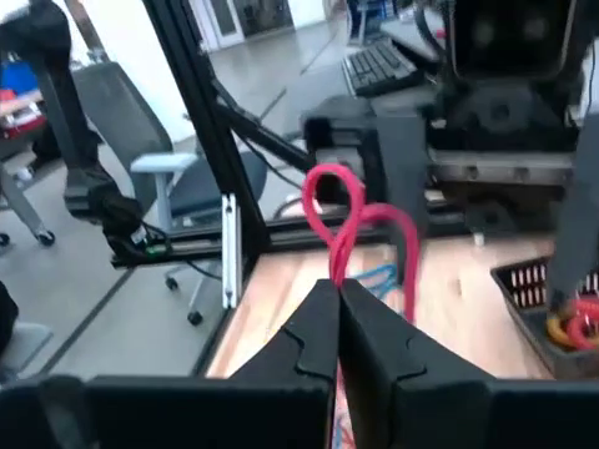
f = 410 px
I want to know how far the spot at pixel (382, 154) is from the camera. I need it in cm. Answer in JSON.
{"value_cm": 17.6}
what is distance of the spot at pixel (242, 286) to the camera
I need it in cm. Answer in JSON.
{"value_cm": 57.5}
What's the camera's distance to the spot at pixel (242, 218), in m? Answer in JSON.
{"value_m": 0.594}
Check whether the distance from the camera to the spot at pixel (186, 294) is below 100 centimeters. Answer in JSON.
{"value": false}
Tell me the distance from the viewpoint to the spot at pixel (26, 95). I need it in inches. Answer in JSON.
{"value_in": 127.8}
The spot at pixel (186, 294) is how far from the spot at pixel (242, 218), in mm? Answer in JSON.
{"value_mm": 1662}
